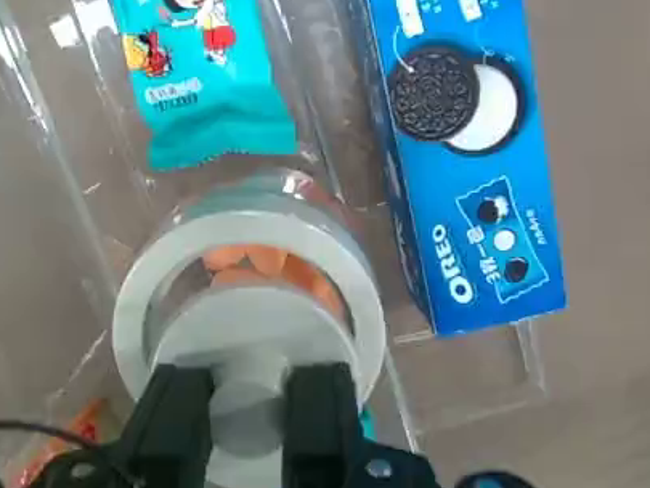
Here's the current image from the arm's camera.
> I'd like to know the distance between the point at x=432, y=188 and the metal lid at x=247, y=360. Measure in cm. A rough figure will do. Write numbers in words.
Fourteen centimetres.
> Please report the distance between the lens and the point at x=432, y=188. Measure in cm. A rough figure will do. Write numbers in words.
Twenty-six centimetres.
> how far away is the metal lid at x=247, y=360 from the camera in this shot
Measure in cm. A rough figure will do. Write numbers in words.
Fifteen centimetres.
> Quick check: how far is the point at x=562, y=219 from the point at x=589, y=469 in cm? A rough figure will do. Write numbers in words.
Seventeen centimetres.
